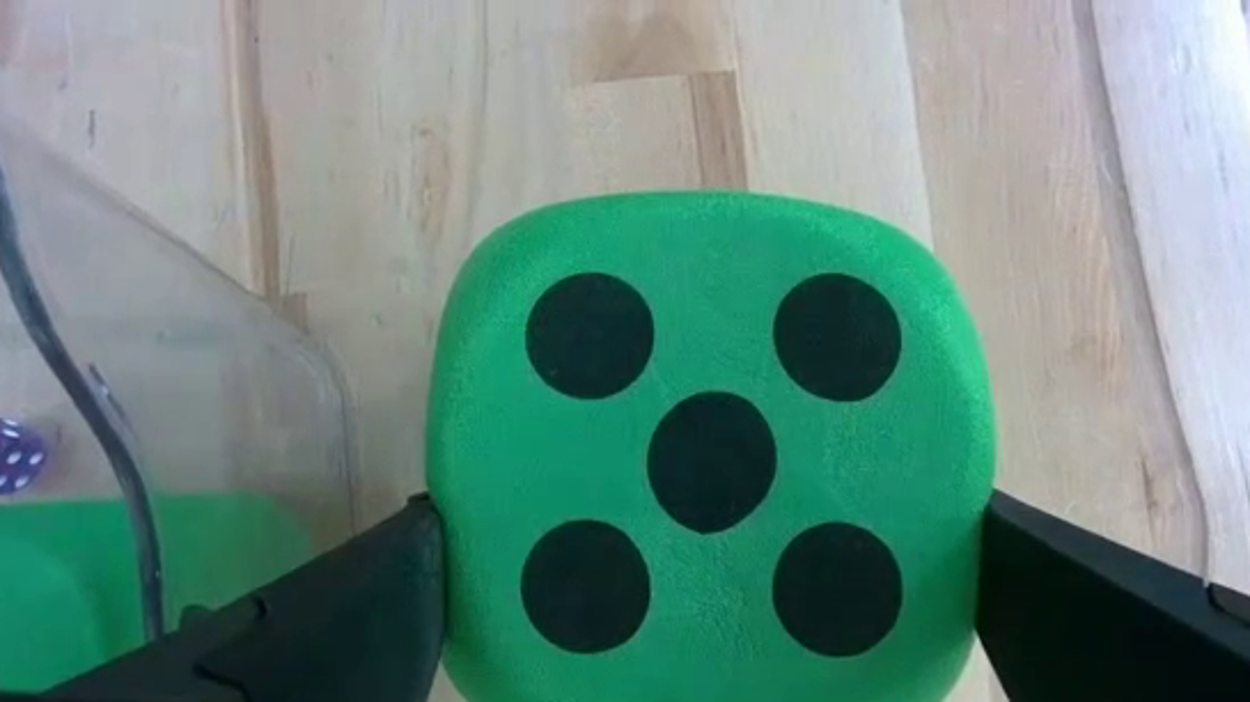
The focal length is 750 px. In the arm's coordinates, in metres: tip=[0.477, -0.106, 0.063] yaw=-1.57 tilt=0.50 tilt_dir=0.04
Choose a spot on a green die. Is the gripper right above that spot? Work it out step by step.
Green die: pixel (712, 420)
Where the gripper would land: (723, 541)
Gap right in the image ≈ -0.002 m
Gap up in the image ≈ 0.016 m
Image right, in the arm's axes = (cos(yaw), sin(yaw)) = (cos(-1.57), sin(-1.57)) = (0.001, -1.000)
Image up, in the arm's axes = (-sin(yaw), cos(yaw)) = (1.000, 0.001)
Move = gap right × image right + gap up × image up = -0.002 × (0.001, -1.000) + 0.016 × (1.000, 0.001) = (0.016, 0.002) m
Goal = tip + move = (0.477, -0.106) + (0.016, 0.002) = (0.493, -0.104) m
Distance to move = √(0.016² + 0.002²) = 0.016 m
Lined up (within 0.02 m)? 0.016 < 0.02, so yes
